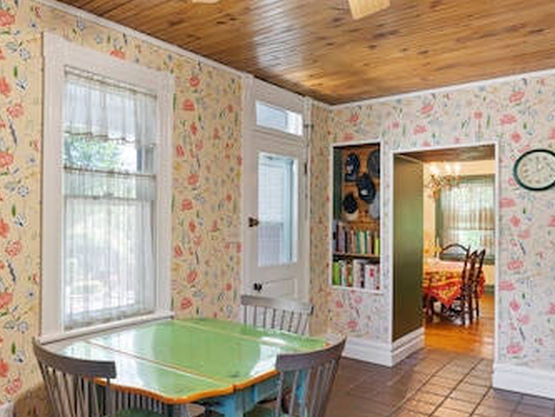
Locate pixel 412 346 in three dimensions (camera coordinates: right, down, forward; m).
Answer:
(1.33, 1.41, 5.12)

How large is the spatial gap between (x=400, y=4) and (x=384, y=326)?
2964mm

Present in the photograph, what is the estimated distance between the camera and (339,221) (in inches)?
201

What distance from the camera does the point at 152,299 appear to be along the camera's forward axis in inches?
117

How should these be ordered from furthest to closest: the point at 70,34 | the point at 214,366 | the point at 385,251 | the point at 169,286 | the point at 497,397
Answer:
the point at 385,251 → the point at 497,397 → the point at 169,286 → the point at 70,34 → the point at 214,366

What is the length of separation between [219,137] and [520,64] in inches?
90.2

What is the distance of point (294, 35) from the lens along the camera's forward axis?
312cm

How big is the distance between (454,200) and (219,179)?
6.97m

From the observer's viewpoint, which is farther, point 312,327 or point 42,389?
point 312,327

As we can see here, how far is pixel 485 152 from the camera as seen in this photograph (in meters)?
4.82

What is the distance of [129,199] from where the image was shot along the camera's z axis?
2845 mm

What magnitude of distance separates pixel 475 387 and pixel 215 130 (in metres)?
2.95

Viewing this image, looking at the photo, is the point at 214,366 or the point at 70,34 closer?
the point at 214,366

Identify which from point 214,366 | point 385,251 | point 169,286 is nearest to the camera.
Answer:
point 214,366

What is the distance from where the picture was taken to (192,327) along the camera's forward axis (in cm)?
279

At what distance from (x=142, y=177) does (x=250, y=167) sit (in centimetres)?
111

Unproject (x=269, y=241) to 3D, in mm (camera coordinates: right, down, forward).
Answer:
(-91, 281, 4133)

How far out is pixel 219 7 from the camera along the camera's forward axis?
104 inches

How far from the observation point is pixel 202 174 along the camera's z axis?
3.38 m

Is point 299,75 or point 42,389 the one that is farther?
point 299,75

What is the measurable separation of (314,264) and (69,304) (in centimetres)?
266

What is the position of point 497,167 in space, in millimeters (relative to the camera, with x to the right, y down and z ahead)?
(1769, -321, 4350)

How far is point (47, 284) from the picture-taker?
2.33 meters
